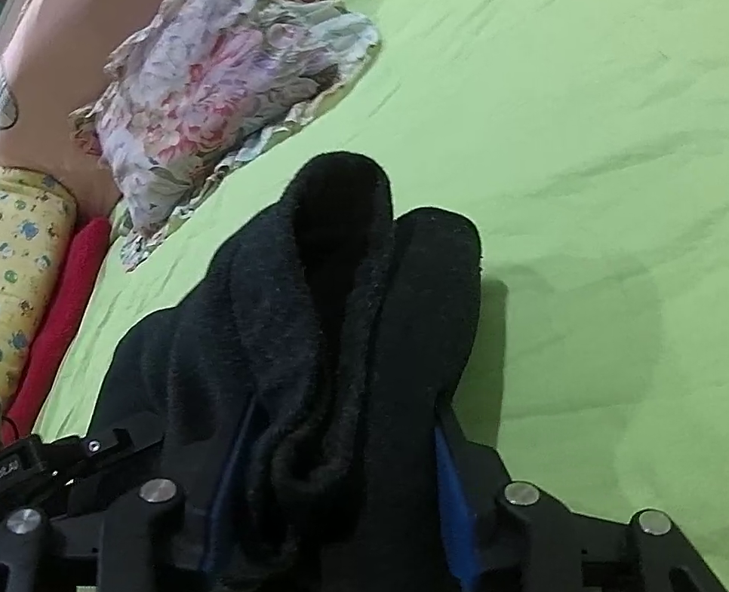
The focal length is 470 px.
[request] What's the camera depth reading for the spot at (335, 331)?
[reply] 11.4 cm
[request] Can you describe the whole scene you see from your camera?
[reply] A piece of black fabric is bunched up between the jaws of my gripper, above a wrinkled light green sheet. Towards the upper left there is a ruffled floral fabric item, and at the left edge there are a yellow patterned item and something red.
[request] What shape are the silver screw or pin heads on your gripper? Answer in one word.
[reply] Round
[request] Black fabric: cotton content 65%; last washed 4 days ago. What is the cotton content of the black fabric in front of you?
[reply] 65% cotton
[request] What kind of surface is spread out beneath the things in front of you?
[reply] They are on a light green sheet that looks like bedding.
